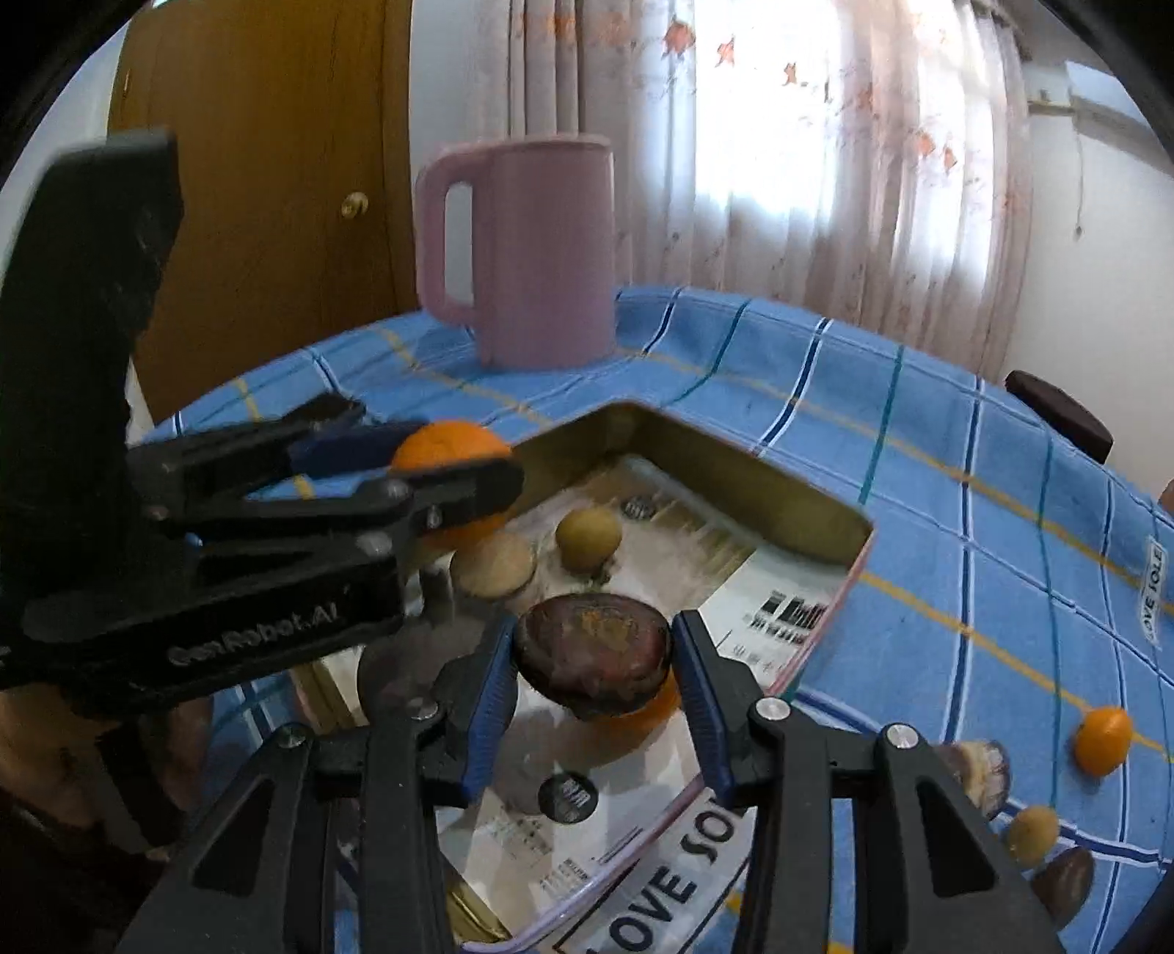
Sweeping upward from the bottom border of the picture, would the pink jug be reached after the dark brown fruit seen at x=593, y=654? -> yes
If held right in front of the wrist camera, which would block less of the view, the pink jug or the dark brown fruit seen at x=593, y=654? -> the dark brown fruit
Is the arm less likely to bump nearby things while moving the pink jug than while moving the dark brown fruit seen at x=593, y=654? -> no
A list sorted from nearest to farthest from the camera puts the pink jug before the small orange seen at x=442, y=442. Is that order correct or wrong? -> wrong
